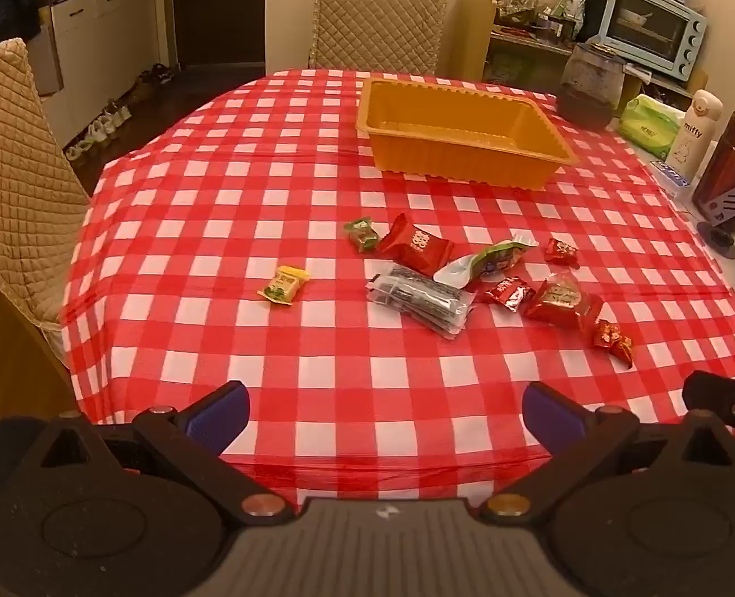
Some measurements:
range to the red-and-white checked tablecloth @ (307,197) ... 46.0 centimeters
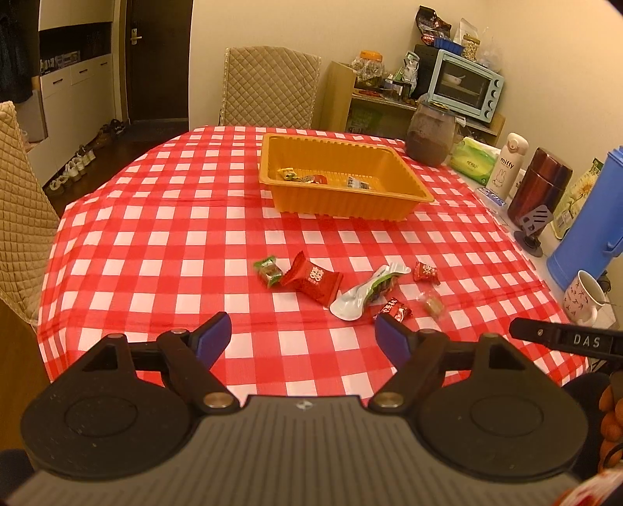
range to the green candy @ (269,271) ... 33.9 centimeters
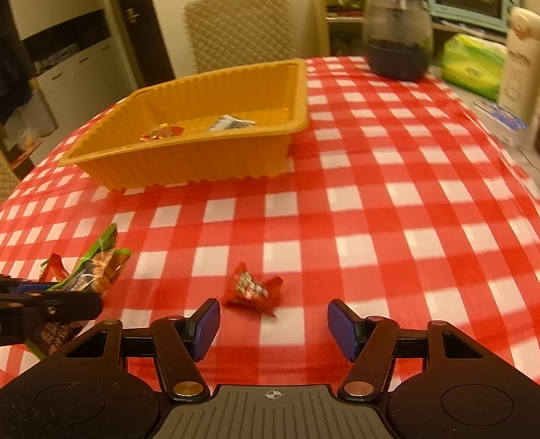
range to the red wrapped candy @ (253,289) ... 17.8 centimeters
